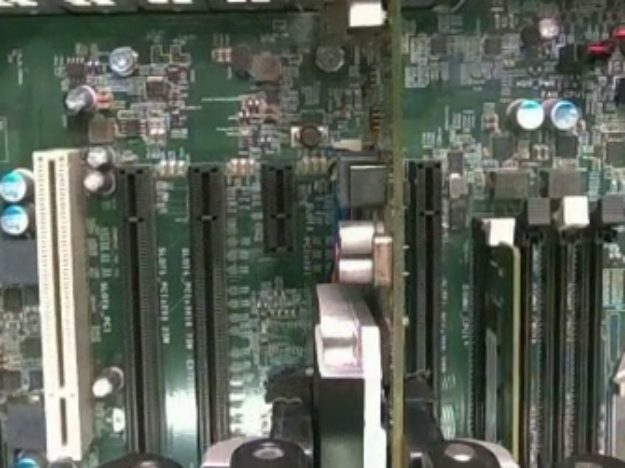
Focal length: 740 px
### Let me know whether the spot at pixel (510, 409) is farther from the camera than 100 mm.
Yes

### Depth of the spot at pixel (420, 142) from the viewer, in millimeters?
211 mm

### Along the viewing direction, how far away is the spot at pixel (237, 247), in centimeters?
21 cm

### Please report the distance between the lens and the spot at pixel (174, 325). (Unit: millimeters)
217 mm

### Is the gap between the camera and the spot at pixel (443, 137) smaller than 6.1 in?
No

